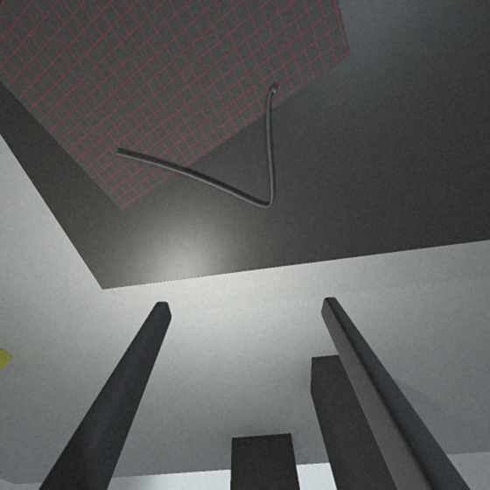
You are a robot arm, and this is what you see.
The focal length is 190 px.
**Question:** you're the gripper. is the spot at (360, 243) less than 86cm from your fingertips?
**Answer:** yep

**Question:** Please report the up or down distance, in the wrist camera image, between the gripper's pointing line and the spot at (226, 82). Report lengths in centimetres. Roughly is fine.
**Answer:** up 16

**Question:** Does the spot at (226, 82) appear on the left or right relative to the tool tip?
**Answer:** left

